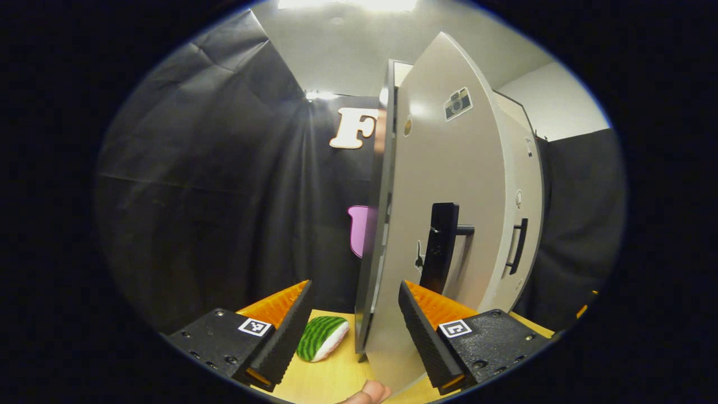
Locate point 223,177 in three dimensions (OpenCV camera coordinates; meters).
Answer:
(-0.378, -0.085, 0.392)

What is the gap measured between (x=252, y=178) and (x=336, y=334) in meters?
0.661

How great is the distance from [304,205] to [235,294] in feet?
1.883

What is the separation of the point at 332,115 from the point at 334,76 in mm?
381

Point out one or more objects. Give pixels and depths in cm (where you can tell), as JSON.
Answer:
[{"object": "black handle", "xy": [440, 247]}, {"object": "green striped watermelon-slice toy", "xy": [321, 338], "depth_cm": 39.1}]

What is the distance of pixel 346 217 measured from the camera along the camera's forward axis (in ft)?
2.788

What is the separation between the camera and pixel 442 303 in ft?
0.282

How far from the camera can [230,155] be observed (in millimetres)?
406

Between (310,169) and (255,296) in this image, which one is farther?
(310,169)

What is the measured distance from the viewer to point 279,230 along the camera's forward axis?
0.754 m

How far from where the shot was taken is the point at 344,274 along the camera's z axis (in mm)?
872

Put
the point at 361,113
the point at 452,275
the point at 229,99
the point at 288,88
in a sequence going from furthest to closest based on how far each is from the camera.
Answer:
the point at 361,113 > the point at 288,88 > the point at 229,99 > the point at 452,275

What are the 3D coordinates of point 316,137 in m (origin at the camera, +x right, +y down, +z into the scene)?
(-0.227, -0.411, 0.884)

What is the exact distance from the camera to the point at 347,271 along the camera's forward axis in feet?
2.859

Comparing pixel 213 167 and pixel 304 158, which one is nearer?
pixel 213 167

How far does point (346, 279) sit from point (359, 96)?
1171mm

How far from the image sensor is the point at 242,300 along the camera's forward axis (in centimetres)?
44.8

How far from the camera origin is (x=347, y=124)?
0.843 metres
